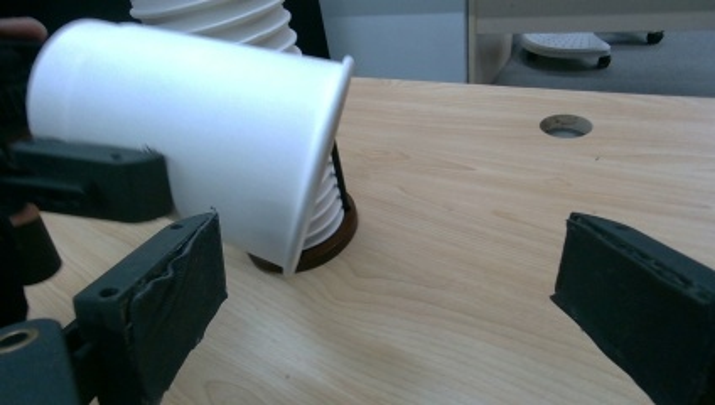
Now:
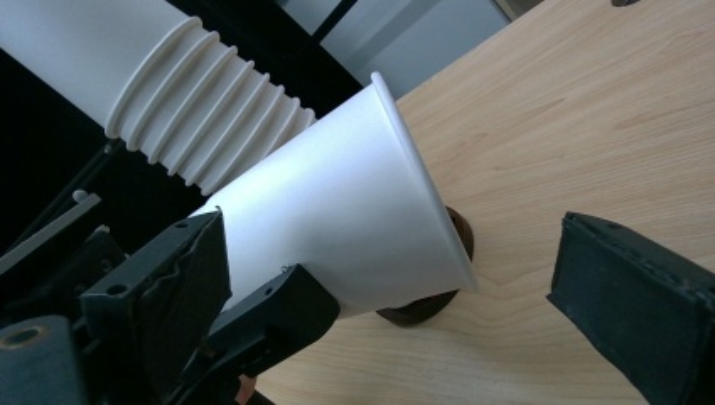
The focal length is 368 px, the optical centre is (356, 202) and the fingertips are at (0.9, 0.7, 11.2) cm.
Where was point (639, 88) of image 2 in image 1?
[520, 195]
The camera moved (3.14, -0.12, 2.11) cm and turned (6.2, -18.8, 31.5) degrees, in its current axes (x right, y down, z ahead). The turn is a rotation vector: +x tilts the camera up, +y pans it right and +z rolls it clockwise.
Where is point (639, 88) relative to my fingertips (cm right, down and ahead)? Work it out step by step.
Match in image 1: (520, 195)
Lens distortion: small, but the parallax is too slight for a reliable depth
Depth ≈ 24.2 cm
Right of the camera ≈ 18.8 cm
Down from the camera ≈ -7.6 cm
Offset = (right, down, depth) - fingertips = (18.8, -7.6, 24.2) - (0.9, 0.7, 11.2) = (17.9, -8.3, 13.0) cm
Would closing now pinch that exact spot? no
